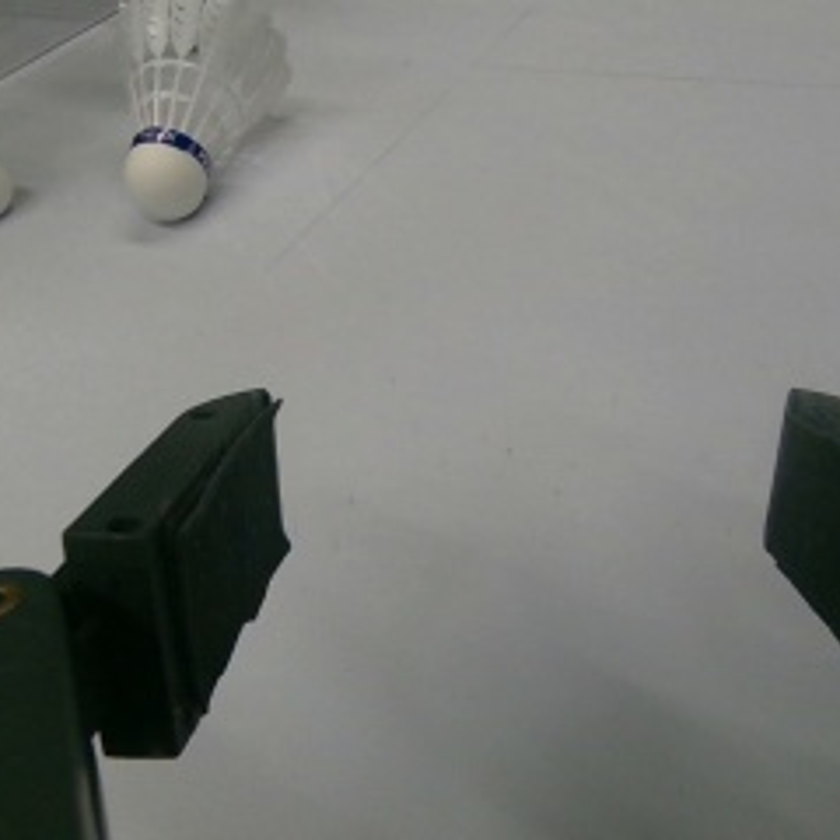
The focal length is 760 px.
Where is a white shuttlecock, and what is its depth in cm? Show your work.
Pixel: (211, 71)
Endpoints: (134, 110), (267, 110)
Size in pixels = 267 − 134 = 133 px
True size ≈ 4.6 cm
Distance from the camera = focal length × true size / size in pixels = 760 × 4.6 / 133 = 26.3 cm
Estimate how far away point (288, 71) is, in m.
0.283
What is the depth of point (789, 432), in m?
0.091
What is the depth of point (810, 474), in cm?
8.8
